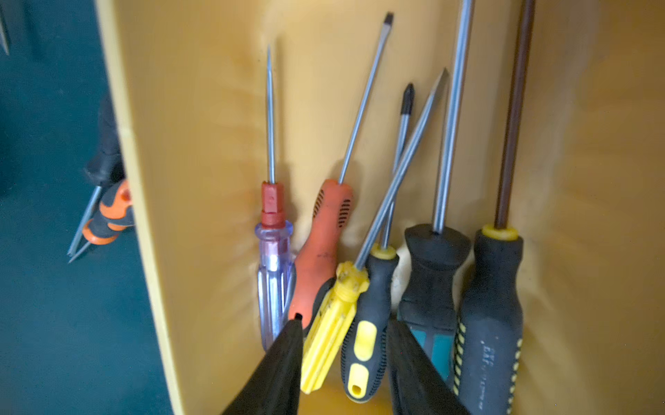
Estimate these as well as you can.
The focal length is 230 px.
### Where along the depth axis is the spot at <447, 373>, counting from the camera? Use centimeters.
11.3 centimeters

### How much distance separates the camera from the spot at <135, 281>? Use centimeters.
20.3 centimeters

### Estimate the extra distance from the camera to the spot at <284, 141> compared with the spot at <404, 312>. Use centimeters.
2.1 centimeters

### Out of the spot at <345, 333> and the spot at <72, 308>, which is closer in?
The spot at <345, 333>

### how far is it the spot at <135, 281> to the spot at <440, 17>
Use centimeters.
28.0 centimeters

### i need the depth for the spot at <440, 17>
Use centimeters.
10.4 centimeters

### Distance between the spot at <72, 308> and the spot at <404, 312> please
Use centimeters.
32.6 centimeters

